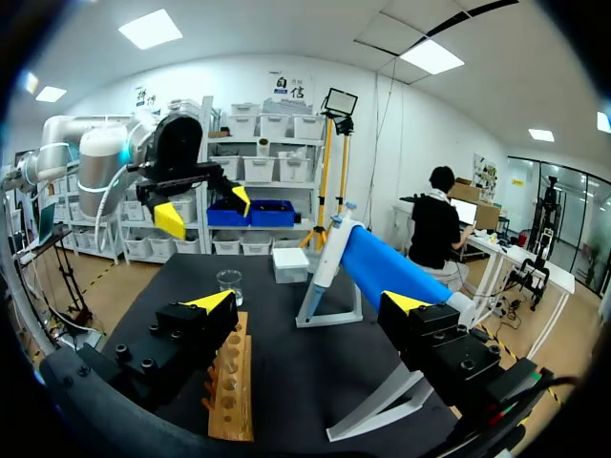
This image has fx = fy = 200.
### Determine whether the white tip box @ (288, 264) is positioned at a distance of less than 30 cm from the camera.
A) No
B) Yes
A

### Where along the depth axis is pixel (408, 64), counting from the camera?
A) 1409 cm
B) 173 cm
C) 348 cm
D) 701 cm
B

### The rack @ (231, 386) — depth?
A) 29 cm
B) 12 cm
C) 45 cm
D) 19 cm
D

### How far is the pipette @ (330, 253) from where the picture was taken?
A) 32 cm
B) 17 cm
A

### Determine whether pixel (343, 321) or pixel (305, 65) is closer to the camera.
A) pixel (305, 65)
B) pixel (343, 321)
B

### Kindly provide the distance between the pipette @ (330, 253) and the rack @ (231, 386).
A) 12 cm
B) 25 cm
B

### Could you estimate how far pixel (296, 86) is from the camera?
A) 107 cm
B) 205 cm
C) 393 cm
B

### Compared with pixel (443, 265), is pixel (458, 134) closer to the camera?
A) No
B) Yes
A

